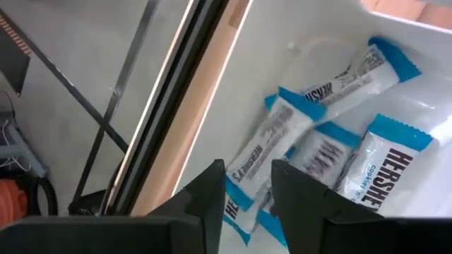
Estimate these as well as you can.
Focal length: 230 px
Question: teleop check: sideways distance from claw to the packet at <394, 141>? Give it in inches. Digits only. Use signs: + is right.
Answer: +3

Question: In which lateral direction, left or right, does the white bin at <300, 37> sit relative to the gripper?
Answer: right

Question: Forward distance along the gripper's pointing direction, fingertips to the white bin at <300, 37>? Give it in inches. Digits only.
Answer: 3

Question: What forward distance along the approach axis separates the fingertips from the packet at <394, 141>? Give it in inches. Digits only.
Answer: 1

